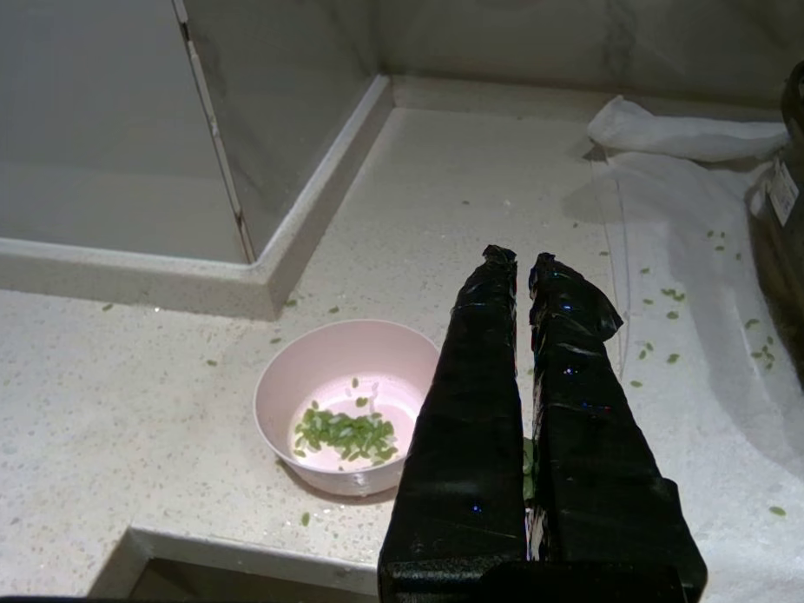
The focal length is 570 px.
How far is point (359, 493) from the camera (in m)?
0.333
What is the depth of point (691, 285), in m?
0.484
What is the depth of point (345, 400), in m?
0.391
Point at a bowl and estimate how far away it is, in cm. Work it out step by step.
Pixel: (355, 367)
Opposite edges: (311, 485), (364, 319)
Apparent size = sqrt((364 - 311)^2 + (485 - 319)^2) = 174 px
True size ≈ 11.5 cm
Distance from the camera = focal length * true size / apparent size = 570 * 11.5 / 174 = 37.7 cm
